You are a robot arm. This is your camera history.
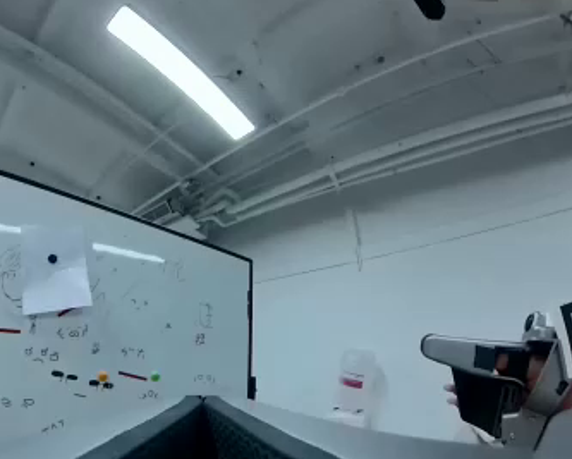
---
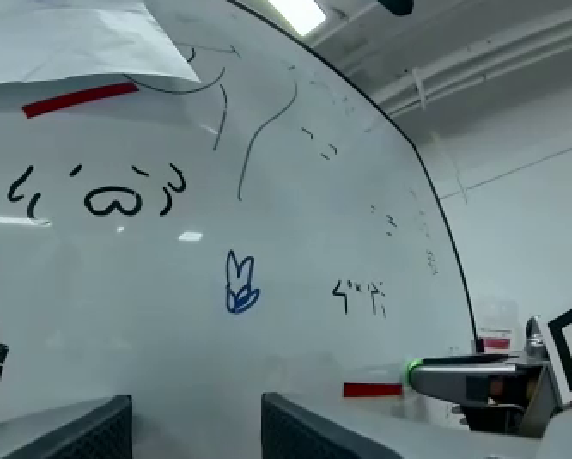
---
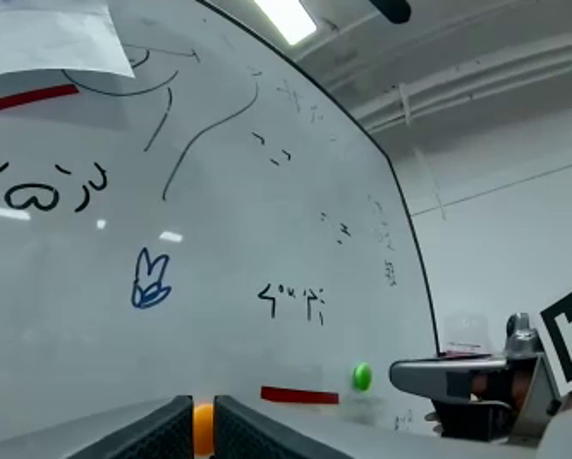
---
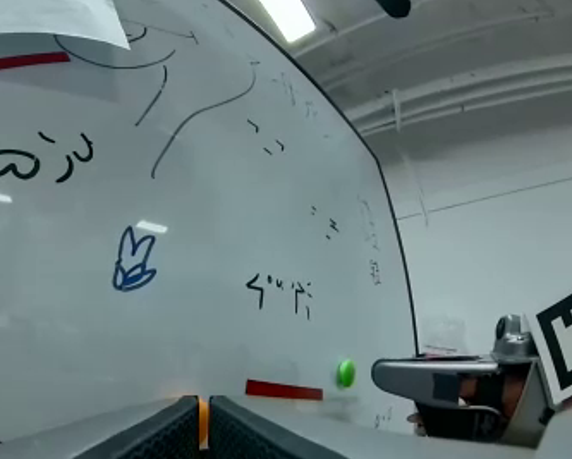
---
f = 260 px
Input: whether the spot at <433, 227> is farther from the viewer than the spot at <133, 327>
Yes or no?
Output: Yes.
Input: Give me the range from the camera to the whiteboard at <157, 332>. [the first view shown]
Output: 2.6ft.
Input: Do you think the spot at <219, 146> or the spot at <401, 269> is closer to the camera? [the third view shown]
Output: The spot at <219, 146>.
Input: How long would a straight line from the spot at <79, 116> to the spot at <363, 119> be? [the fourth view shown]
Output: 7.8ft.
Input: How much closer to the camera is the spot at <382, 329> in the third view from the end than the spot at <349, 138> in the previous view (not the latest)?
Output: 1.1ft.
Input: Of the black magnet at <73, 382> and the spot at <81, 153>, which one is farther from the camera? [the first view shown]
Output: The spot at <81, 153>.
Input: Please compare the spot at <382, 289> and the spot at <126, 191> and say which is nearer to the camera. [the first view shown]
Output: The spot at <382, 289>.
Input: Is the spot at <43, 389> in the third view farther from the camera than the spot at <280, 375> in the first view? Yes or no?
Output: No.
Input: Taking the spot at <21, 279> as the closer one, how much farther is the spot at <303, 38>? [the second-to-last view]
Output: 4.7ft.
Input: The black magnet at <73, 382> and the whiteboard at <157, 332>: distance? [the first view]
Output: 1.1ft.
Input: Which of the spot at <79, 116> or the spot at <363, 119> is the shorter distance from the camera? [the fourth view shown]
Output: The spot at <79, 116>.
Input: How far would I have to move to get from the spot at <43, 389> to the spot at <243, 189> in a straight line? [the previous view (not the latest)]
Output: 0.7ft.
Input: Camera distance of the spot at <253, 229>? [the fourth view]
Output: 0.7ft.
